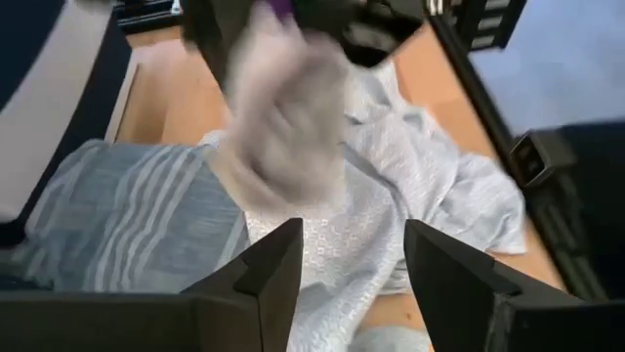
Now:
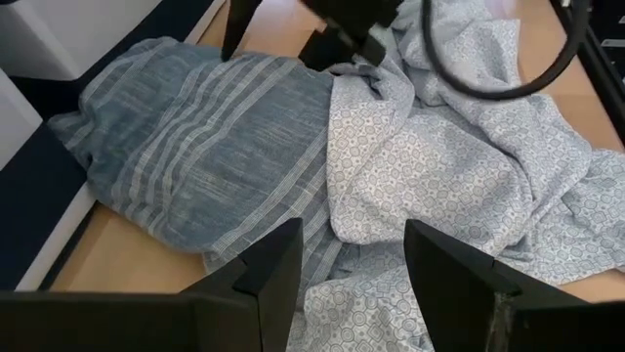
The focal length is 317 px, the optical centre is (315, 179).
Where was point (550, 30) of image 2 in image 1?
[424, 39]
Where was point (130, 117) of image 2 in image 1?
[77, 237]
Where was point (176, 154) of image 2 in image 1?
[127, 260]
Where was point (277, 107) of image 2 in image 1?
[200, 199]
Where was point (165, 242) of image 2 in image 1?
hidden
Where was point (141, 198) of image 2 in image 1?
hidden
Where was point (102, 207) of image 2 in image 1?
hidden
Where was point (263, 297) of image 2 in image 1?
on the gripper
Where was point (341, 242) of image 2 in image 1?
hidden
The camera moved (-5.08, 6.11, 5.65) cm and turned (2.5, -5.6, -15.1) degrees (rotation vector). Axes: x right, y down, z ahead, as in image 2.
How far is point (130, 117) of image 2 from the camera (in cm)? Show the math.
Match in image 1: (77, 237)
Lens distortion: small
Without the rotation = (77, 237) rotated by (-2.5, 5.6, 15.1) degrees = (113, 191)
Disparity in y = 191 - 117 = 74 px
Pixels from centre = 191 - 179 = 12 px
Depth = (focal length * move down - pixels from centre * move ahead) / disparity = (317 * 6.11 - 12 * 5.65) / 74 = (1936.87 - 67.8) / 74 = 1869.07 / 74 = 25.3 cm
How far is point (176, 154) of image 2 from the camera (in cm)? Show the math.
Match in image 1: (127, 260)
Lens distortion: small
Without the rotation = (127, 260) rotated by (-2.5, 5.6, 15.1) degrees = (150, 224)
Disparity in y = 224 - 154 = 70 px
Pixels from centre = 224 - 179 = 45 px
Depth = (focal length * move down - pixels from centre * move ahead) / disparity = (317 * 6.11 - 45 * 5.65) / 70 = (1936.87 - 254.25) / 70 = 1682.62 / 70 = 24.0 cm
